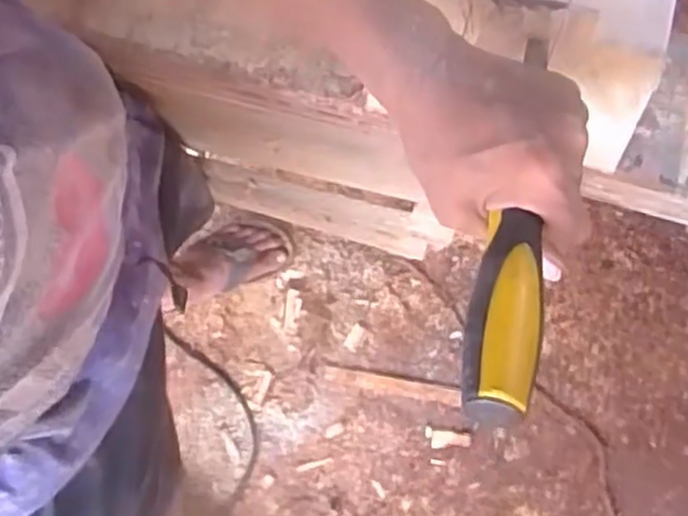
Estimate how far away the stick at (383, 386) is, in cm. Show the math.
Edges: (326, 374), (460, 399)
True size ~ 22.6 cm
Apparent size = sqrt((460 - 326)**2 + (399 - 374)**2) = 136 px
Focal length ~ 740 px
Depth = focal length * true size / apparent size = 740 * 22.6 / 136 = 123.0 cm
